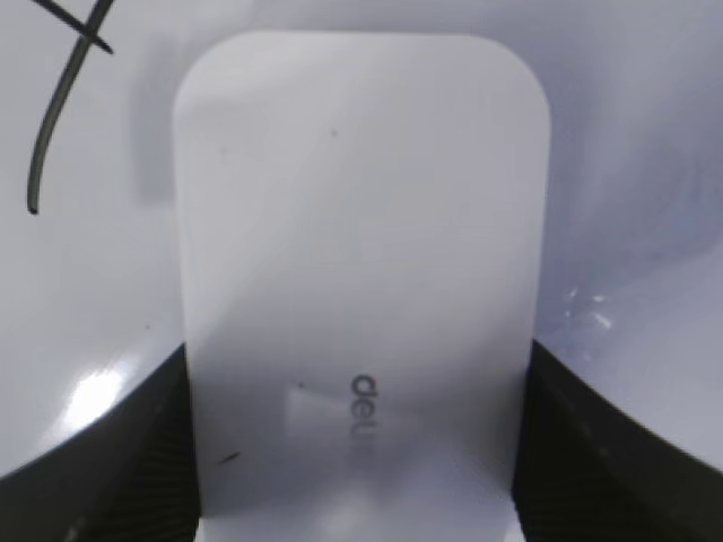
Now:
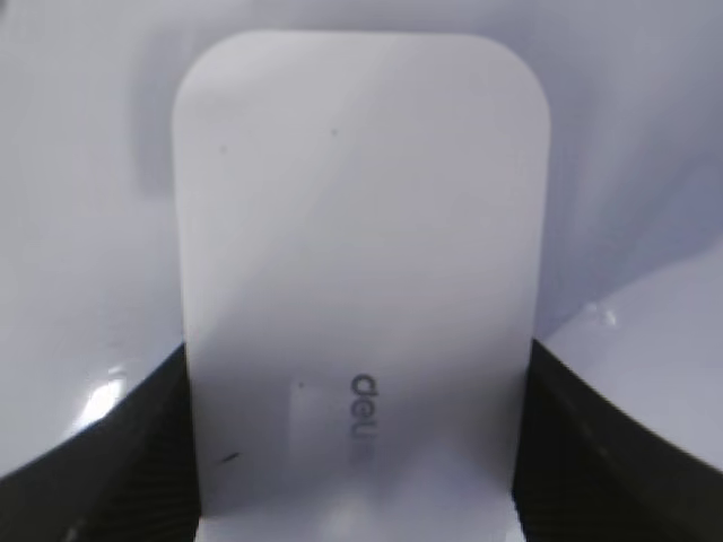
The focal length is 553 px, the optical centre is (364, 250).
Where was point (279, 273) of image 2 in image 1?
[358, 259]
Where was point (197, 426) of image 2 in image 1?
on the gripper
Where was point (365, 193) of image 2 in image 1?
[447, 180]
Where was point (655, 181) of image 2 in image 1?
[702, 178]
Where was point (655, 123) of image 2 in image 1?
[705, 121]
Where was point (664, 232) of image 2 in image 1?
[708, 228]
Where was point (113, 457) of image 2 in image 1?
on the gripper
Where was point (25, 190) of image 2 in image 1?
[78, 174]
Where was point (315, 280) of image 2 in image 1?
[394, 267]
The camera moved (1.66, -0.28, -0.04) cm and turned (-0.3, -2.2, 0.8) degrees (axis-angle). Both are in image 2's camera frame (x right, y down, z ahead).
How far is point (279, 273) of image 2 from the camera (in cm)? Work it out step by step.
Match in image 1: (358, 259)
Lens distortion: small
With the camera's turn undone = (358, 259) rotated by (0.3, 2.2, -0.8) degrees = (379, 256)
Parallax in x = 379 − 279 = 100 px
Pixels from centre = 379 − 364 = 15 px
Depth = (focal length × move right − pixels from centre × move ahead) / parallax = (553 × 1.66 − 15 × (-0.04)) / 100 = (917.98 − (-0.6)) / 100 = 918.58 / 100 = 9.2 cm
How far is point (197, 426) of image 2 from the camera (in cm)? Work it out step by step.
Match in image 1: it moves with the camera, so can't triangulate
Depth ≈ 9.8 cm
